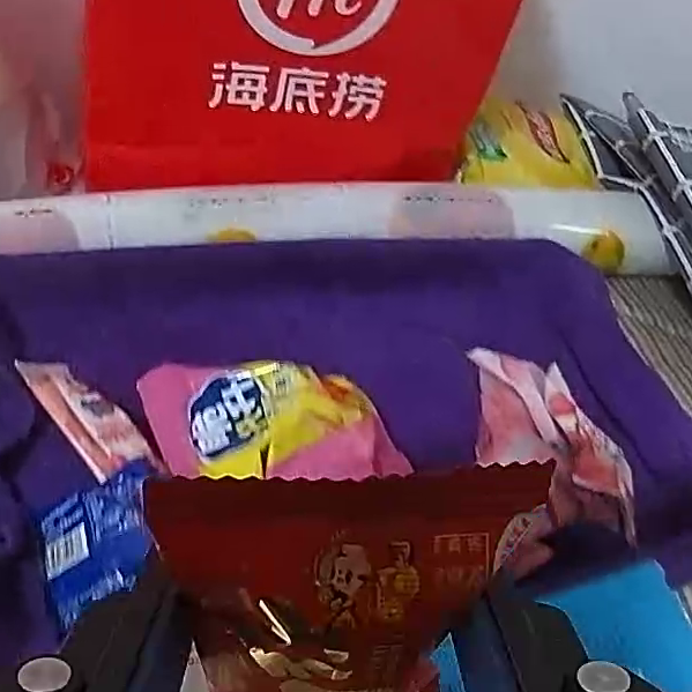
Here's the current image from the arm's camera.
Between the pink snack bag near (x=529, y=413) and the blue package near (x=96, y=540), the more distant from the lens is the pink snack bag.
